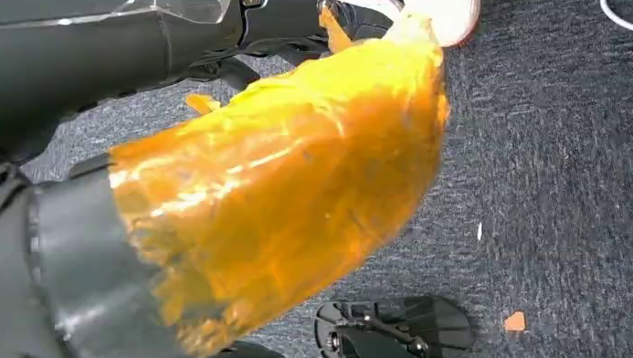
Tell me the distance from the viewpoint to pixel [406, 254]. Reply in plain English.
From the lens, pixel [406, 254] is about 63.0 centimeters away.
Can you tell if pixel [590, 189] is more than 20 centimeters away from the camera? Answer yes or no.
yes
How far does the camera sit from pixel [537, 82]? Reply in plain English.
From the viewpoint of this photo, pixel [537, 82] is 58.5 centimeters away.
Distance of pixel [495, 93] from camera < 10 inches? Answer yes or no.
no
